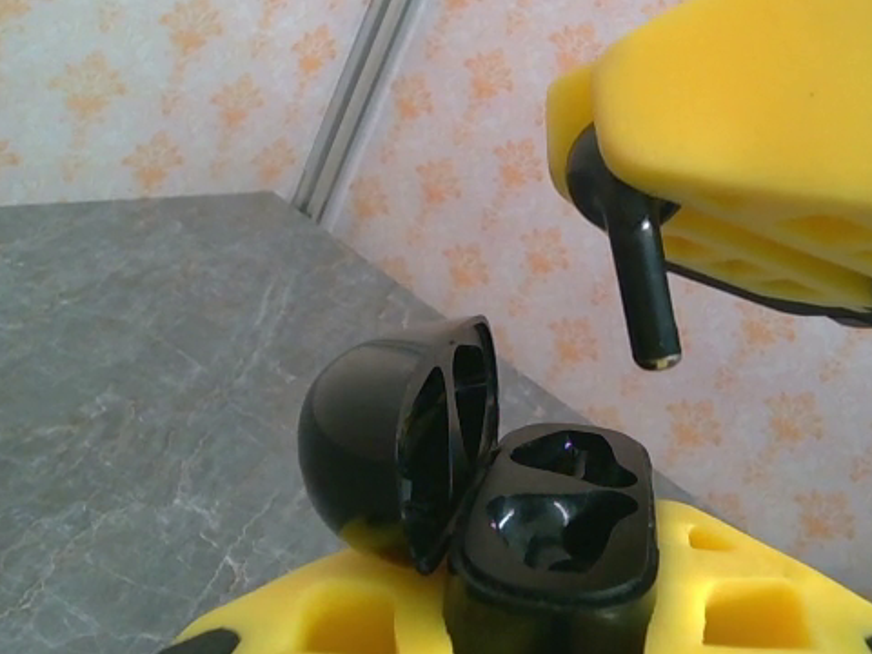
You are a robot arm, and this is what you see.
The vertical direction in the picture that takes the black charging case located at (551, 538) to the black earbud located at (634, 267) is up.
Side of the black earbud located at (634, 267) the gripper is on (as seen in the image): left
